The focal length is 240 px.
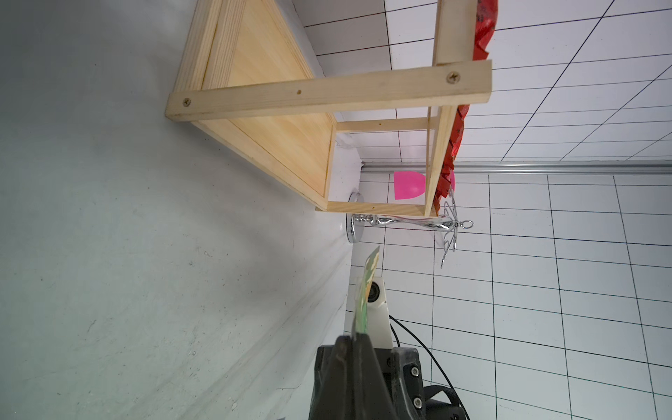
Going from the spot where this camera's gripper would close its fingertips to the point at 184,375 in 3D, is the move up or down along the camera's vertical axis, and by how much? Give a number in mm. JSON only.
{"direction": "down", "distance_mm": 87}

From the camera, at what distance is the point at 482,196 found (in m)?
0.762

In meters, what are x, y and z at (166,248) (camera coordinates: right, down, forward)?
(-0.146, 0.028, 0.190)

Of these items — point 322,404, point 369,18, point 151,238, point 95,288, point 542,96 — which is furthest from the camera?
point 542,96

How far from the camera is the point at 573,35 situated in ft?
1.232

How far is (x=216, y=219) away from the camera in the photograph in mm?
238

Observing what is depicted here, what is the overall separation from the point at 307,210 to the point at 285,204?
79 mm

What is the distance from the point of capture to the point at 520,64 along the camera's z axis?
17.02 inches

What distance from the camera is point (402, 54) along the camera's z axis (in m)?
0.433

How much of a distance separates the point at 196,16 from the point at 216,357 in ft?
0.995

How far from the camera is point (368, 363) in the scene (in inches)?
2.95

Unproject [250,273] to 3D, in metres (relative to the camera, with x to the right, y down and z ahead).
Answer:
(-0.120, 0.072, 0.289)

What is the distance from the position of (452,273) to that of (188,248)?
2.313 feet

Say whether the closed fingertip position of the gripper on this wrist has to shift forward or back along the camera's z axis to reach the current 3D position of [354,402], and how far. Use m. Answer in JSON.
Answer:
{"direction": "back", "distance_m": 0.031}

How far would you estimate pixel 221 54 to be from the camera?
0.208 metres

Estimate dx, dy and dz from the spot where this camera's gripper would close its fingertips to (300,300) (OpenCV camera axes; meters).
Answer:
(-0.084, 0.101, 0.332)

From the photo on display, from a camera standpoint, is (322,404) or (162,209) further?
(162,209)

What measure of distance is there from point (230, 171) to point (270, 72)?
0.395ft

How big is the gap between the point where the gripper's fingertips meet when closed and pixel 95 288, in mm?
168

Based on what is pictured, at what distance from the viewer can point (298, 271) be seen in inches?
16.19

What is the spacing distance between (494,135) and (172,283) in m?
0.745

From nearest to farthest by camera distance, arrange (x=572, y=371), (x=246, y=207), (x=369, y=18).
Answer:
(x=246, y=207)
(x=369, y=18)
(x=572, y=371)

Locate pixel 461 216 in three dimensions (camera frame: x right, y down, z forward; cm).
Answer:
(36.7, 1.7, 76.0)

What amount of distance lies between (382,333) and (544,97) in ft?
1.894

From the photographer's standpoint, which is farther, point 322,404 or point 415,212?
point 415,212

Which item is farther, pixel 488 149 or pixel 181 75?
pixel 488 149

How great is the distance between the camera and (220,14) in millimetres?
210
